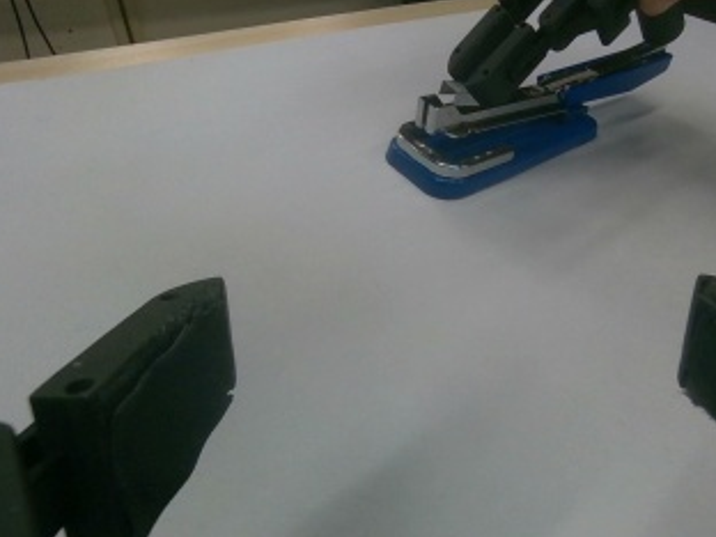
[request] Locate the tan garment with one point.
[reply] I can't spot any tan garment.
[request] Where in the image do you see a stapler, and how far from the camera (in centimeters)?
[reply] (492,145), 26 centimeters
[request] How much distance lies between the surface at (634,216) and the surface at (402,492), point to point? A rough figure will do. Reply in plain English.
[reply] In the real scene, the surface at (634,216) and the surface at (402,492) are separated by 19 centimeters, point to point.
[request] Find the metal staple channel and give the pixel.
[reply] (480,109)
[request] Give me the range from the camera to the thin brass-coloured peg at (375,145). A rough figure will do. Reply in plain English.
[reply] I can't find the thin brass-coloured peg in this picture.
